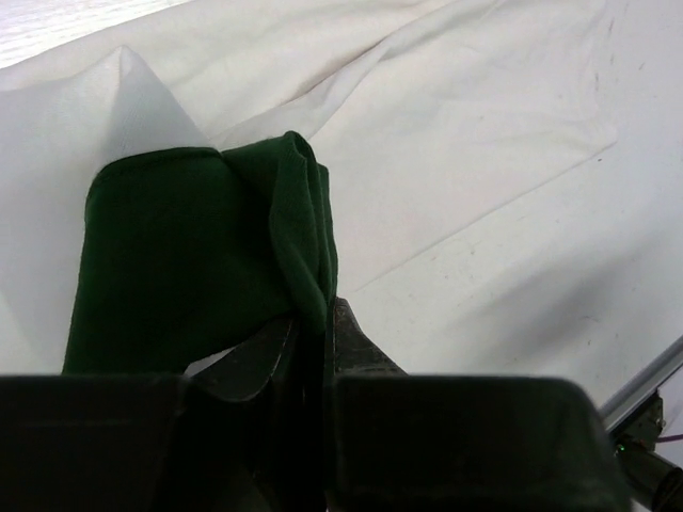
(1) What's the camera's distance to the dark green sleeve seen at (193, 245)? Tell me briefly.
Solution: 16.0 cm.
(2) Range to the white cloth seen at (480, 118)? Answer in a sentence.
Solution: I'd estimate 30.4 cm.
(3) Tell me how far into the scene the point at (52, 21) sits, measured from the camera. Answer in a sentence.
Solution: Its depth is about 18.3 cm.
